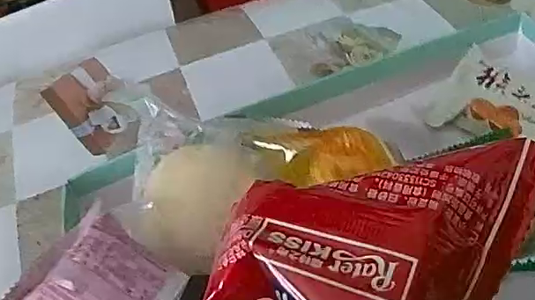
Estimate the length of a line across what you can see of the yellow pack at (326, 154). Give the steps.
Physical size ~ 4.3 cm
Endpoints: (289, 160), (389, 146)
Size in the image = sqrt((389 - 289)**2 + (160 - 146)**2) = 101 px
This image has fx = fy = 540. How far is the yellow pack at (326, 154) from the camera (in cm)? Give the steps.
Depth = focal length * physical size / size in the image = 540 * 4.3 / 101 = 23.0 cm
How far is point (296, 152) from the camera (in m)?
0.233
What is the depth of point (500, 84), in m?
0.289
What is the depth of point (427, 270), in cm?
8.9
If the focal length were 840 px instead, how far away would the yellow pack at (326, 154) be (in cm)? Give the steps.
Depth = focal length * physical size / size in the image = 840 * 4.3 / 101 = 35.8 cm
